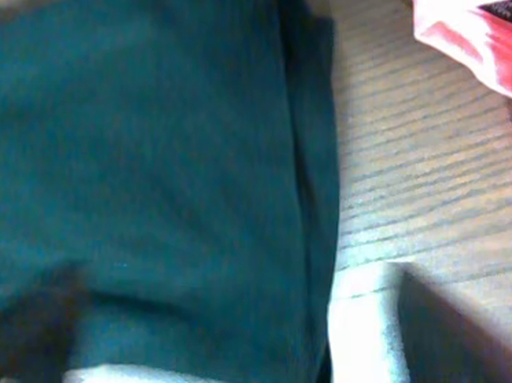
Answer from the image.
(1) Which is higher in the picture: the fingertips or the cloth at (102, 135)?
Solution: In the picture, the cloth at (102, 135) appears higher than the fingertips.
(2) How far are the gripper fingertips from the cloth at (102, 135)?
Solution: 12.0 centimetres from the fingertips.
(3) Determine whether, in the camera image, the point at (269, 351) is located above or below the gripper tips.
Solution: In the camera image, the point at (269, 351) is below the gripper tips.
